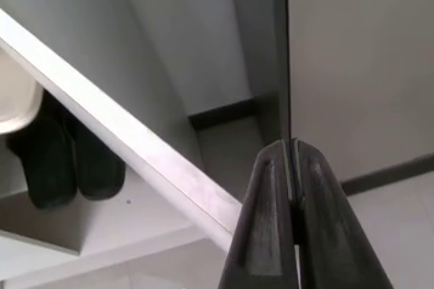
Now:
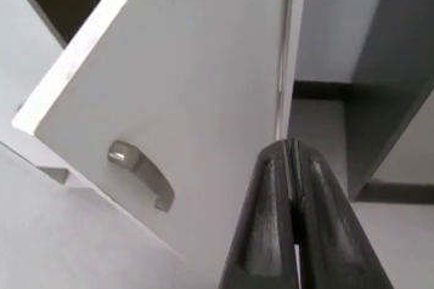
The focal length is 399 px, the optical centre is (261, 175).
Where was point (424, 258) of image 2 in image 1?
[376, 244]
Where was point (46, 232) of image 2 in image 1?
out of view
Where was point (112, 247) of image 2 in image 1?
out of view
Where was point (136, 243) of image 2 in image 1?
out of view
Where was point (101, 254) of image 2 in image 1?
out of view
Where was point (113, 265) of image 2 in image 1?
out of view
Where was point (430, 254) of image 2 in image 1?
[381, 238]
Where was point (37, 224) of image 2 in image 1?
out of view
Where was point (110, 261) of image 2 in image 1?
out of view
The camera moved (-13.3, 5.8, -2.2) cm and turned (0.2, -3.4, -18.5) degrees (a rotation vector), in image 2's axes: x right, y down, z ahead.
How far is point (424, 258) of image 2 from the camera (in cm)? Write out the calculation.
Match in image 1: (376, 244)
Lens distortion: small
Without the rotation = (376, 244) rotated by (-0.2, 3.4, 18.5) degrees = (373, 284)
Parallax in x = 373 - 424 = -51 px
Pixels from centre = 373 - 261 = 112 px
Depth = (focal length * move right - pixels from centre * move ahead) / parallax = (399 * (-13.3) - 112 * (-2.2)) / (-51) = (-5306.7 - (-246.4)) / (-51) = -5060.3 / (-51) = 99.2 cm
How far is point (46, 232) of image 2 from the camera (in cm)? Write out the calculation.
Match in image 1: out of view, so can't triangulate
Depth ~ 107.4 cm
